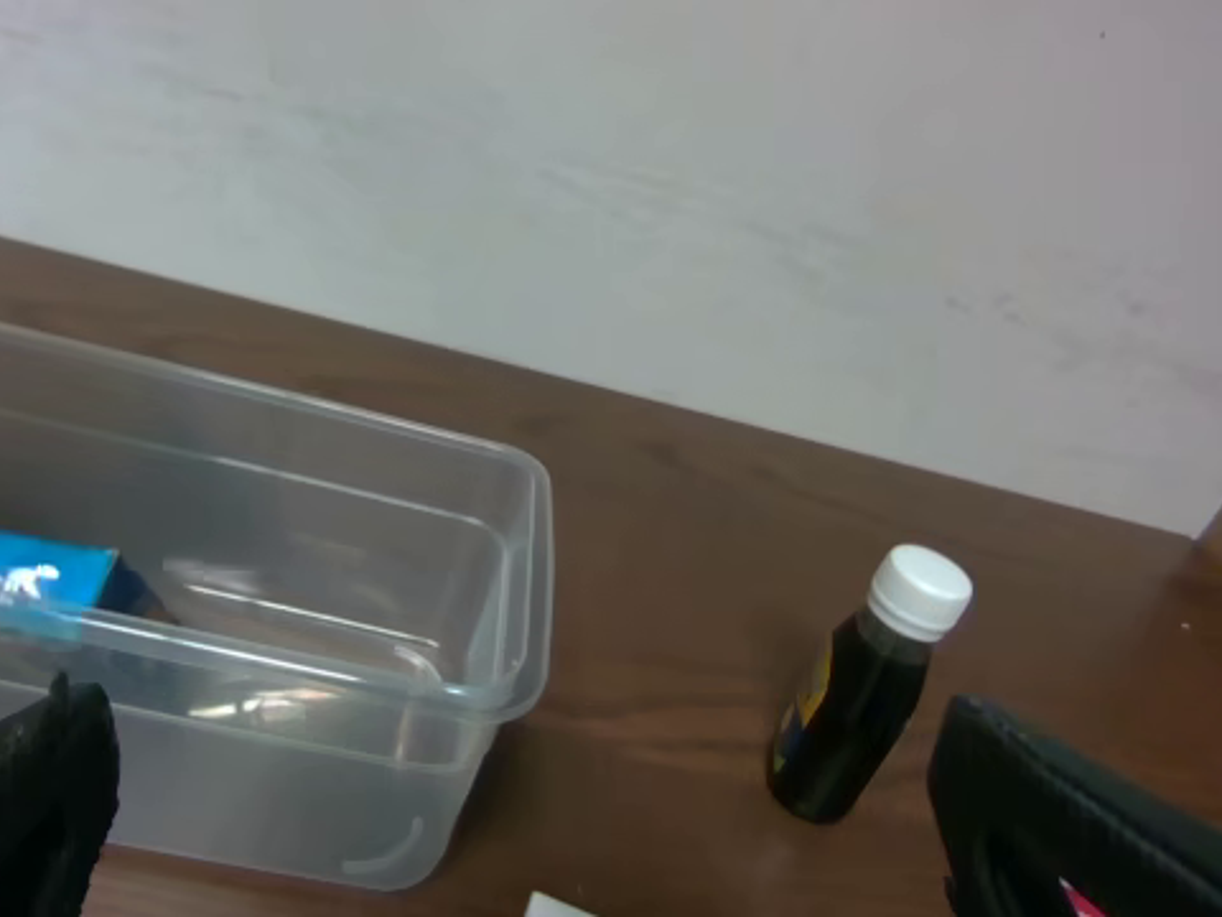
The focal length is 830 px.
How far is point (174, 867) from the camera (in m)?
0.247
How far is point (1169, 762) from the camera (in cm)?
40.8
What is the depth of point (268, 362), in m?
0.530
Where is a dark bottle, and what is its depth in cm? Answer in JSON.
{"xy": [843, 722], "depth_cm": 29.8}
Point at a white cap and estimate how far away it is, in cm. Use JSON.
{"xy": [922, 584], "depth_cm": 27.8}
